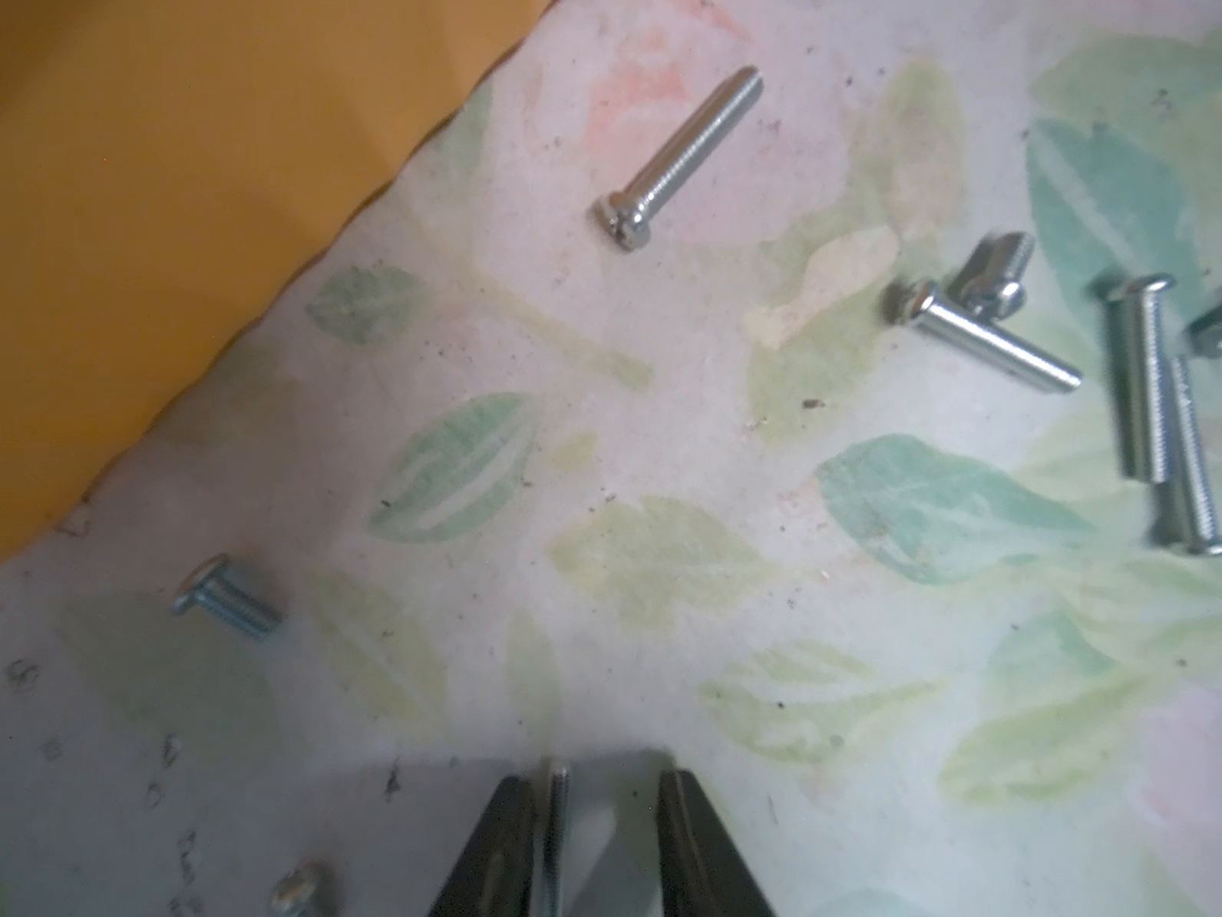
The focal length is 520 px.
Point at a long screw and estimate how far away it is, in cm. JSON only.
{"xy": [626, 211], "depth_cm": 8.6}
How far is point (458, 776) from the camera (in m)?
0.095
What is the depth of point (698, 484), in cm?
9.2
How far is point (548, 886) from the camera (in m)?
0.094
